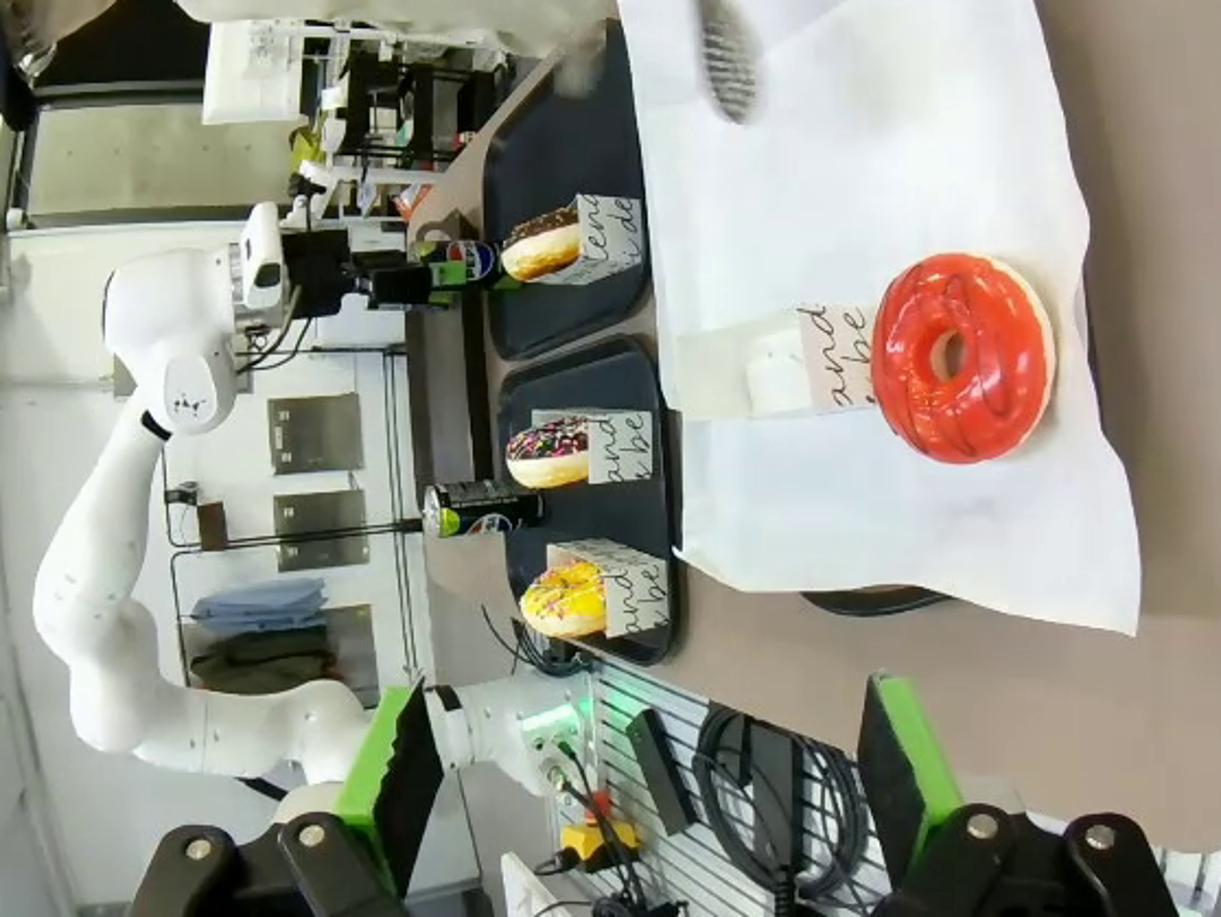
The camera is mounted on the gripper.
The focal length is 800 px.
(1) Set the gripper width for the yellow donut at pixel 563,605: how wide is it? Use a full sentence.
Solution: A grasp on the yellow donut at pixel 563,605 requires a jaw opening of about 5.1 cm.
